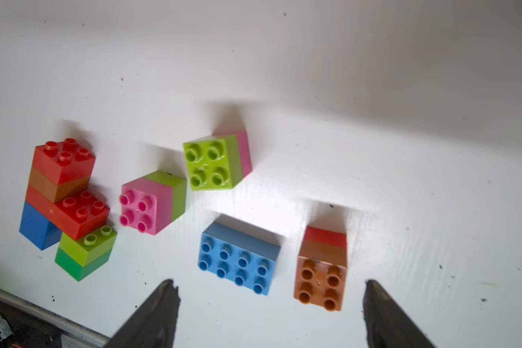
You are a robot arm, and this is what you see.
Operator: Is the pink brick at <146, 196> positioned to the left or right of the gripper in this frame? Return JSON.
Robot: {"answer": "left"}
Operator: tcp to the long blue brick at <230, 249> along the approach axis, how far
Measure in millimetres. Return JSON.
Robot: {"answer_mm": 80}
Operator: How much left-right adjustment before the fingers are lined up with the lime brick at <84, 249> (millimetres)? Return JSON. Use signs: + is right.
Robot: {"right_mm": -166}
Operator: Measure the gap from the fingertips to the orange lego brick at <55, 192>. Measure in millimetres. Return JSON.
Robot: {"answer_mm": 226}
Operator: The lime brick at <84, 249>: still ahead of the fingertips after they advance 200 millimeters in the direction they face? Return JSON.
Robot: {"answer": false}
Operator: How far do I need to slide sideways to line up with the long blue brick at <230, 249> (millimetres)? Return JSON. Positive means right.
Robot: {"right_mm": -30}
